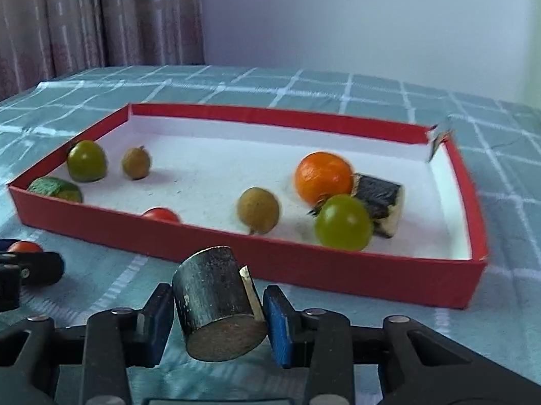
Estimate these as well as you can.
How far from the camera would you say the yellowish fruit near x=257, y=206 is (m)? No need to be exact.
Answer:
0.24
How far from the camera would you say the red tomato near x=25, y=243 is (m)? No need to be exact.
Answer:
0.21
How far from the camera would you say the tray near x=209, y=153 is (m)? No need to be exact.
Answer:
0.35
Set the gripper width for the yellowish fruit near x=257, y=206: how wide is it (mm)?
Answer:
27
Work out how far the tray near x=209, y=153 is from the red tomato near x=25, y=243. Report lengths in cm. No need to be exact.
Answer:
19
